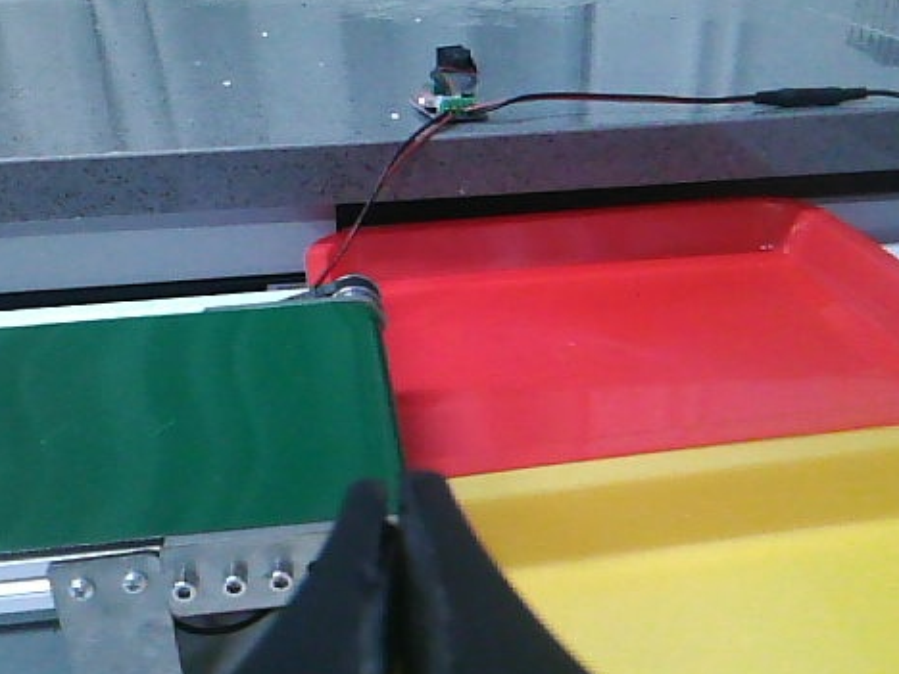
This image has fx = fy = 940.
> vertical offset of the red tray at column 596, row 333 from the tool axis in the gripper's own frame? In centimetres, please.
13.6 cm down
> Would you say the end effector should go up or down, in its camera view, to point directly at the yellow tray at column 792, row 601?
Down
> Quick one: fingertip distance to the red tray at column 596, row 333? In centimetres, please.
42.9 cm
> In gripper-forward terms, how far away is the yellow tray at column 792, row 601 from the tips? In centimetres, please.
18.7 cm
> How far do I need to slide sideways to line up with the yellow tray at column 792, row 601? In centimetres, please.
14.2 cm right
